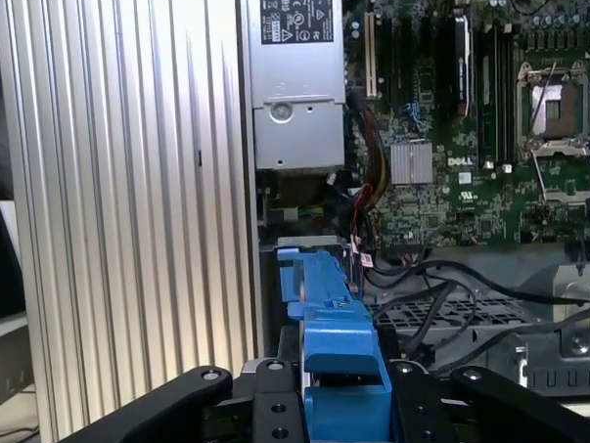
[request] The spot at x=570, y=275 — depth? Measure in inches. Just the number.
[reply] 13.7
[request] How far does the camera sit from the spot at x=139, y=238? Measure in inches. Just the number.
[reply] 18.2
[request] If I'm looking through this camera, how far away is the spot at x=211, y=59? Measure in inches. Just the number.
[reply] 17.8
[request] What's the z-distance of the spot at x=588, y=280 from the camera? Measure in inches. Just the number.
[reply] 13.6
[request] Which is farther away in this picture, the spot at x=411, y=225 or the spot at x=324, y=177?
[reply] spot at x=411, y=225
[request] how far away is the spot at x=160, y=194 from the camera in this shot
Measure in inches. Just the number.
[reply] 18.1
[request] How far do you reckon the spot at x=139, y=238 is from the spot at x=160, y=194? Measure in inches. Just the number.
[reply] 2.3
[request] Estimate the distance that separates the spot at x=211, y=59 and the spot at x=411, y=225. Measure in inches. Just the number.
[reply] 11.8
